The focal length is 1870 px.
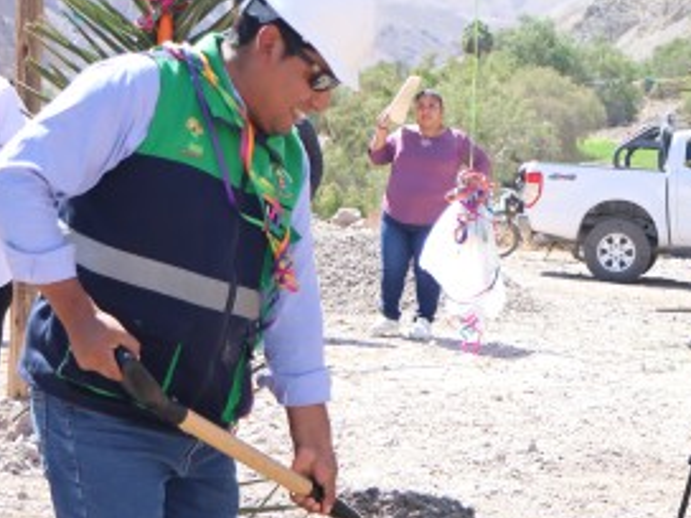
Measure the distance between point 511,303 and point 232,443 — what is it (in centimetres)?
1308

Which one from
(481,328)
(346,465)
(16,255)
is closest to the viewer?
(16,255)

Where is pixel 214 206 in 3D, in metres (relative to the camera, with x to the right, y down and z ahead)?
(-0.26, -0.10, 3.83)

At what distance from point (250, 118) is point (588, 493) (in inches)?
196

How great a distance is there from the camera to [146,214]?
3799 millimetres

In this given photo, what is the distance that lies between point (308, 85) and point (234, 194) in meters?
0.27

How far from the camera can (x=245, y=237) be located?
392cm

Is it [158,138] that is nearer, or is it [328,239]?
[158,138]

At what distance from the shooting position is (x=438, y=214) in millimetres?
13318

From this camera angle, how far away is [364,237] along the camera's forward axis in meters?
19.7

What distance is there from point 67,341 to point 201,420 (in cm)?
31

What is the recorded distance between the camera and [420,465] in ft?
29.7

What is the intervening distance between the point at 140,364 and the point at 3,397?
21.4ft

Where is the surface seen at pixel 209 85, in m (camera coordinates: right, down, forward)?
(-0.27, -0.35, 3.83)

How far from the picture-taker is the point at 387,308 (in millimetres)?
14141

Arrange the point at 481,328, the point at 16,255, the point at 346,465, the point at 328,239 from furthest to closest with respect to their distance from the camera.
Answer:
the point at 328,239 → the point at 481,328 → the point at 346,465 → the point at 16,255

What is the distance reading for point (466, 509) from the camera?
24.0 feet

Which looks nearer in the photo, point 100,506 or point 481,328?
point 100,506

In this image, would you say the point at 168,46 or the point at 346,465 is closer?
the point at 168,46

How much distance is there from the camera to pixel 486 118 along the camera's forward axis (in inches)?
1413

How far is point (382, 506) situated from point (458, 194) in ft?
19.7

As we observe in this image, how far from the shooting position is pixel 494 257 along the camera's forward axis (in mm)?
13141

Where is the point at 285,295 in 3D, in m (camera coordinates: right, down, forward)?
(-0.13, 0.08, 4.12)
